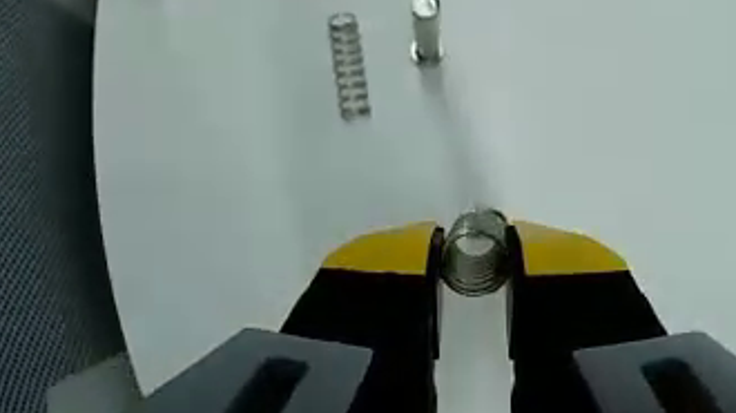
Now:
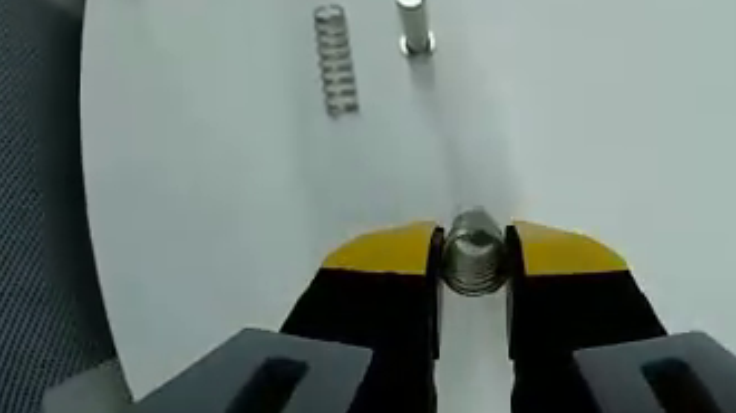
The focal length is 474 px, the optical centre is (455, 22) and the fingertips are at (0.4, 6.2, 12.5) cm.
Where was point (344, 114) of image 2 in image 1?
[357, 116]
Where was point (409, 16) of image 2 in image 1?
[421, 25]
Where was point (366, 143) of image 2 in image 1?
[377, 146]
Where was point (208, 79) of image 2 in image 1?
[223, 82]
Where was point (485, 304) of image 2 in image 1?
[484, 304]
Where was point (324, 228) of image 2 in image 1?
[333, 228]
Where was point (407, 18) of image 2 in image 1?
[419, 27]
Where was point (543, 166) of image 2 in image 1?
[540, 170]
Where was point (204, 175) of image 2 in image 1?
[216, 176]
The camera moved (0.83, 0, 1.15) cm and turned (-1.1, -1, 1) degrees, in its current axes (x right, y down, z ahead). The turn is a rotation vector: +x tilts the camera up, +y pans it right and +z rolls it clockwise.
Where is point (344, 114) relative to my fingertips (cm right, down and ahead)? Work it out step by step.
Same point in image 1: (357, 116)
Lens distortion: small
With the camera's turn undone = (357, 116) rotated by (1.1, 1, -1) degrees = (367, 108)
Disparity in x = 367 - 344 = 23 px
Pixels from centre = 367 - 455 = -88 px
Depth = (focal length · move right - pixels from centre · move ahead) / disparity = (474 · 0.83 - (-88) · 1.15) / 23 = (393.42 - (-101.2)) / 23 = 494.62 / 23 = 21.5 cm
Right of the camera ≈ -5.2 cm
Down from the camera ≈ 4.3 cm
Offset = (right, down, depth) - fingertips = (-5.2, 4.3, 21.5) - (0.4, 6.2, 12.5) = (-5.6, -1.9, 9.0) cm
Between the fingers? no
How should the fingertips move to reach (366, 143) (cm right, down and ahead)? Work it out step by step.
Same point in image 1: (377, 146)
Lens distortion: small
With the camera's turn undone = (377, 146) rotated by (1.1, 1, -1) degrees = (388, 137)
Disparity in x = 388 - 366 = 22 px
Pixels from centre = 388 - 455 = -67 px
Depth = (focal length · move right - pixels from centre · move ahead) / disparity = (474 · 0.83 - (-67) · 1.15) / 22 = (393.42 - (-77.05)) / 22 = 470.47 / 22 = 21.4 cm
Right of the camera ≈ -4.1 cm
Down from the camera ≈ 5.7 cm
Offset = (right, down, depth) - fingertips = (-4.1, 5.7, 21.4) - (0.4, 6.2, 12.5) = (-4.5, -0.5, 8.9) cm
Between the fingers? no
